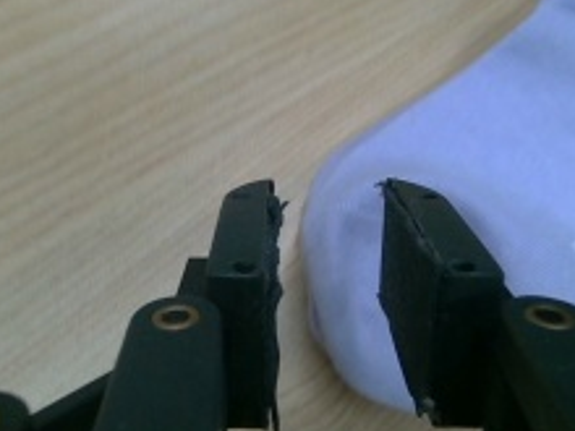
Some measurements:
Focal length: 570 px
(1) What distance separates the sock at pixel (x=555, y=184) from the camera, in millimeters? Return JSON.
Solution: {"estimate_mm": 165}
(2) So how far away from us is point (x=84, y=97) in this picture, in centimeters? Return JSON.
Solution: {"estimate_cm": 15.8}
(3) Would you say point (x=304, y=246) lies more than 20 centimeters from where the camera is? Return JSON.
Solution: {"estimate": false}
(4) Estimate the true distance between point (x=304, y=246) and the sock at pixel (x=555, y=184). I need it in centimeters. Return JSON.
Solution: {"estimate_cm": 8.1}
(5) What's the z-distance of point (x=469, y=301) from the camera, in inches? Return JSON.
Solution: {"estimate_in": 2.9}
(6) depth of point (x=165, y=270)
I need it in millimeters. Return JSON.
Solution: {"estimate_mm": 141}
